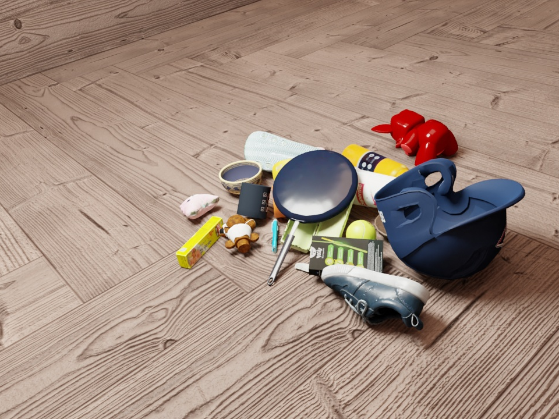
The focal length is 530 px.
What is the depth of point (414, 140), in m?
1.379
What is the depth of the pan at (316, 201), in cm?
117.5
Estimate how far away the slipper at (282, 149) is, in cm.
145.3
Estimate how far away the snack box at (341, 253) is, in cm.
109.3
